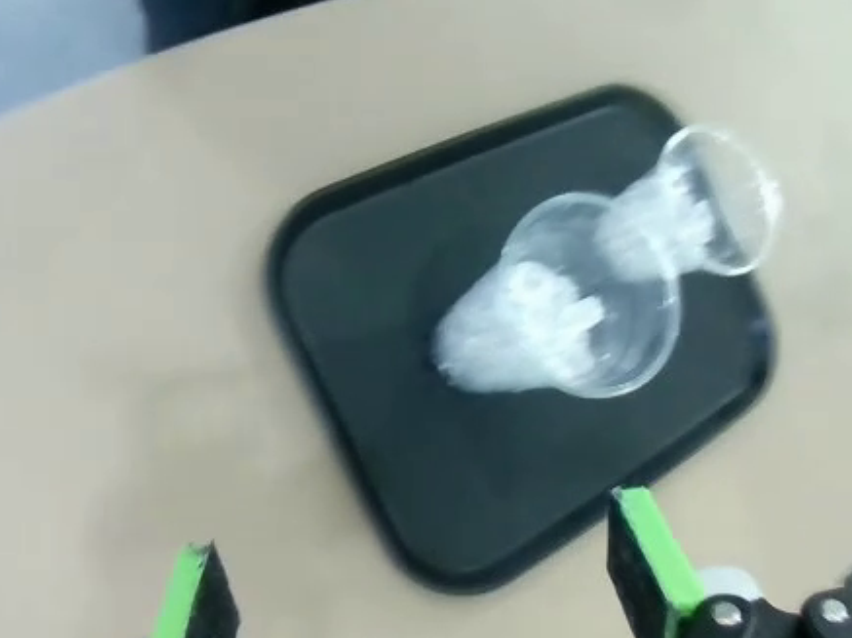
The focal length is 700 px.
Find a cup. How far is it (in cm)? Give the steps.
Pixel: (554, 319)
Edges: (495, 264), (643, 381)
Apparent size = sqrt((643 - 495)**2 + (381 - 264)**2) = 189 px
Physical size ~ 9.0 cm
Depth = focal length * physical size / apparent size = 700 * 9.0 / 189 = 33.3 cm
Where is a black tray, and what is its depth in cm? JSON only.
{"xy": [480, 484], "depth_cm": 44.9}
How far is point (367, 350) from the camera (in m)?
0.438
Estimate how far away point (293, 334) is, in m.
0.423
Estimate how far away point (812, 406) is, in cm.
55.1
